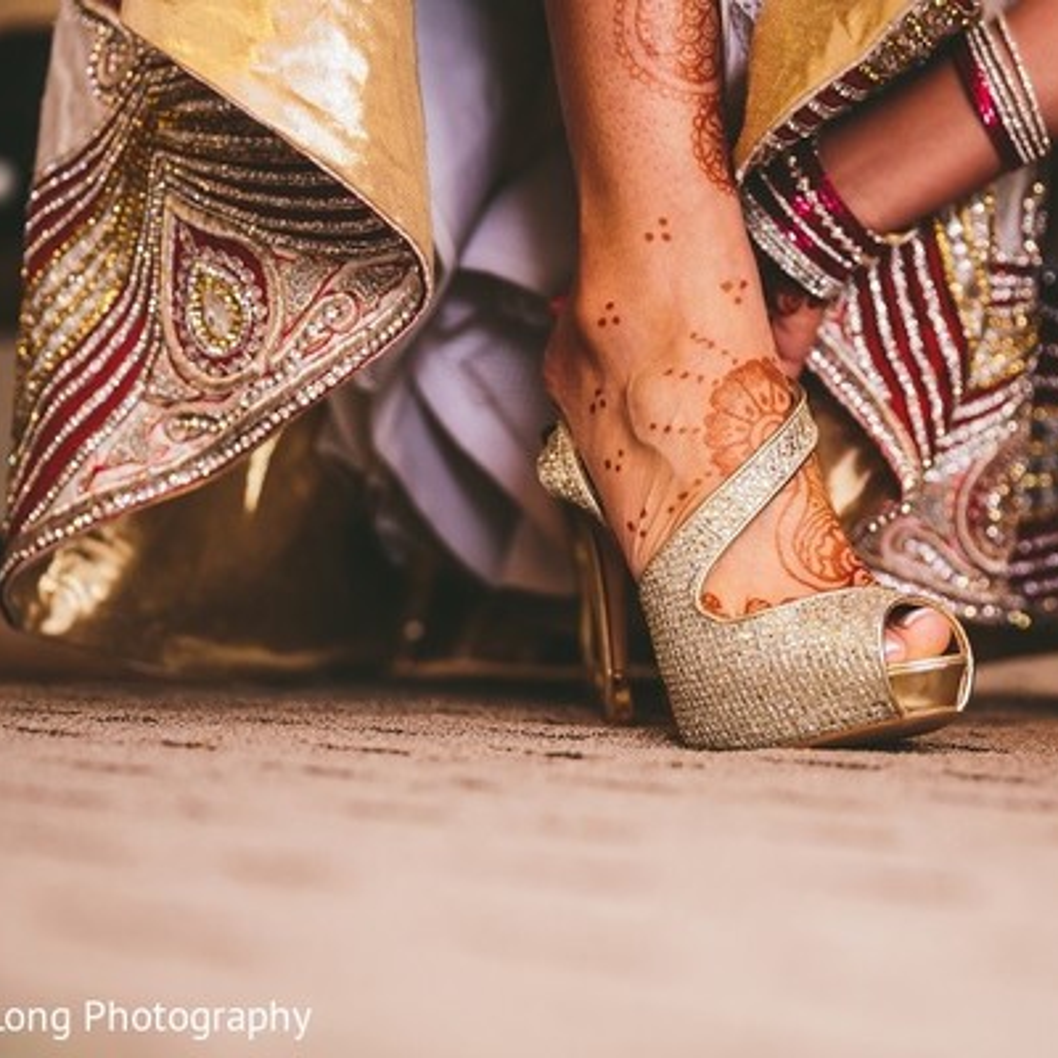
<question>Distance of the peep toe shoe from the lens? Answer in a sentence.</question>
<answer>Its depth is about 95.8 centimeters.</answer>
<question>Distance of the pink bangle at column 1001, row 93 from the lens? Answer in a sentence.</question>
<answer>Its depth is about 106.0 centimeters.</answer>
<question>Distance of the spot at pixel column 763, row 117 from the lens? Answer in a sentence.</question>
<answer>Its depth is about 102.6 centimeters.</answer>
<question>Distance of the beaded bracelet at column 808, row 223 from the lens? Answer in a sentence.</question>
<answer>Its depth is about 107.5 centimeters.</answer>
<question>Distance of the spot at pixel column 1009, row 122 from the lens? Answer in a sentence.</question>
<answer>Its depth is about 106.6 centimeters.</answer>
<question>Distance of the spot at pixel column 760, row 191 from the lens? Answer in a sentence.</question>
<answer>Its depth is about 106.8 centimeters.</answer>
